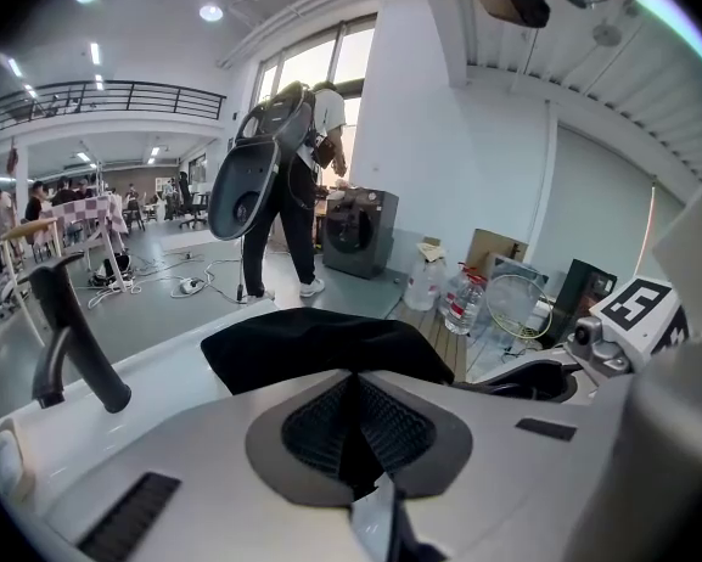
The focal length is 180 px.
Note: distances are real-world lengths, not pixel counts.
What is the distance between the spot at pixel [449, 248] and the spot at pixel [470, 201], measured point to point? The real-world distance between the spot at pixel [449, 248] and the spot at pixel [470, 201] is approximately 59 centimeters.
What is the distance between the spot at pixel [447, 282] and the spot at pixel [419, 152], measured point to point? The real-world distance between the spot at pixel [447, 282] and the spot at pixel [419, 152] is approximately 153 centimeters.
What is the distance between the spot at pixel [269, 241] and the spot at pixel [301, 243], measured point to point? The real-world distance between the spot at pixel [269, 241] and the spot at pixel [301, 243] is approximately 175 centimeters.
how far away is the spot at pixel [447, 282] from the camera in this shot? The spot at pixel [447, 282] has a depth from the camera of 173 centimeters.
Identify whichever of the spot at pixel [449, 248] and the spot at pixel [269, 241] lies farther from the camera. For the spot at pixel [449, 248] versus the spot at pixel [269, 241], the deeper object is the spot at pixel [269, 241].
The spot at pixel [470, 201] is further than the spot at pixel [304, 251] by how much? The depth gap between the spot at pixel [304, 251] and the farther spot at pixel [470, 201] is 53 centimeters.
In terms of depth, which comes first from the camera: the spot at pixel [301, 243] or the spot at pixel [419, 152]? In this photo, of the spot at pixel [301, 243] and the spot at pixel [419, 152], the one closer to the camera is the spot at pixel [301, 243].
